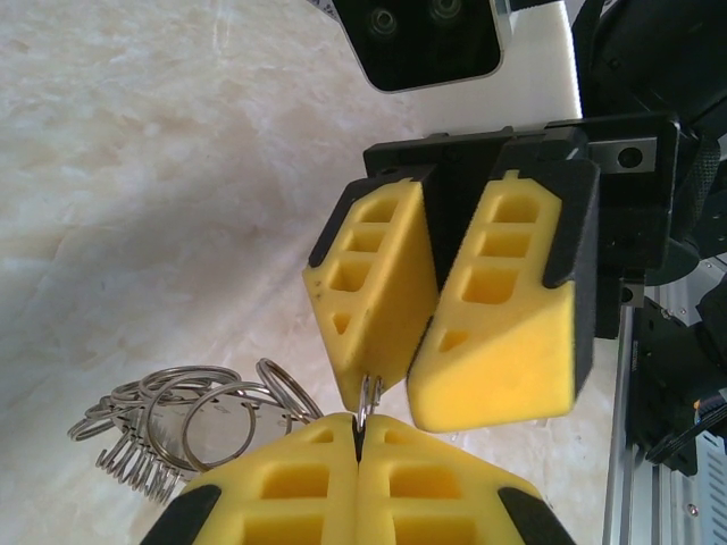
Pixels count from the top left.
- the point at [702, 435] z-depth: 0.44 meters
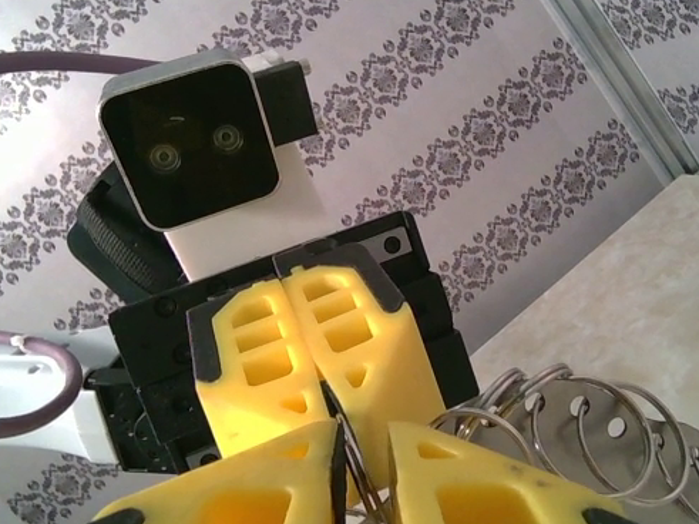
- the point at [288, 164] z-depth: 0.17 meters
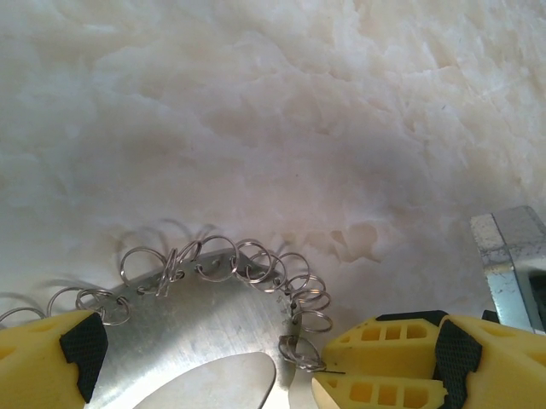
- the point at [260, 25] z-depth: 0.21 meters
